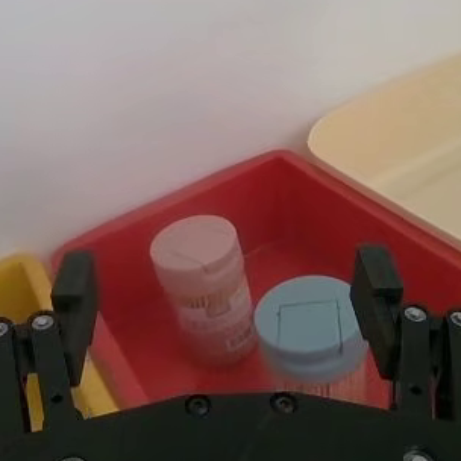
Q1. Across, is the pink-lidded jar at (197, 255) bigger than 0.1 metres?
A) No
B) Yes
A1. A

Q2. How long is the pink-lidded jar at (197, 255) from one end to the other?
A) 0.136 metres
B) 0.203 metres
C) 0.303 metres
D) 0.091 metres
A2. D

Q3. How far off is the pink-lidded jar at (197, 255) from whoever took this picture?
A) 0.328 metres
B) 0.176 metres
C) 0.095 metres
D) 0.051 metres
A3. A

